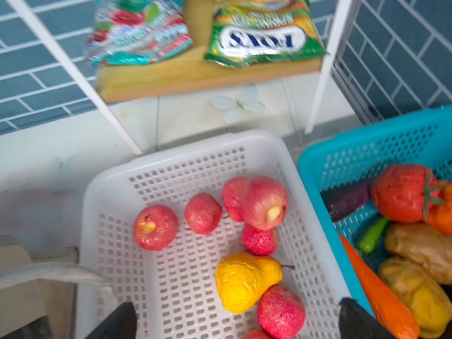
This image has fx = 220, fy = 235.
Can you confirm whether the pear at pixel x=243, y=280 is narrower than 48 mm? Reply YES or NO. -> NO
The pear at pixel x=243, y=280 needs to end up where the apple at pixel x=280, y=311 is; how far left/right, up/down and forward/back should it go by the camera's axes? Answer in mm. -> 41 mm right, 31 mm down and 5 mm back
